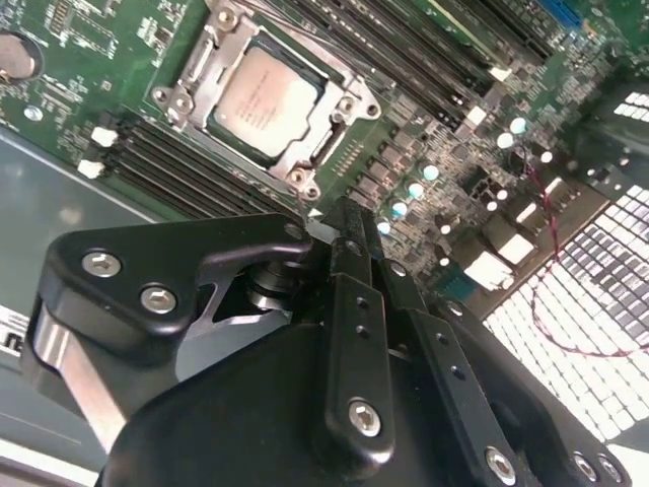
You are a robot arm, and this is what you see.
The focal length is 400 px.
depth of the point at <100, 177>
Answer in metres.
0.214m
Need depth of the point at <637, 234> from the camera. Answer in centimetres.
17.6cm
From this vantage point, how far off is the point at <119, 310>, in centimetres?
6.5cm
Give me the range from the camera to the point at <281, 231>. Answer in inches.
4.3in
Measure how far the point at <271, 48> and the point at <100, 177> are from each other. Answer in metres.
0.113m
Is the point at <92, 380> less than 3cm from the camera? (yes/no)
no
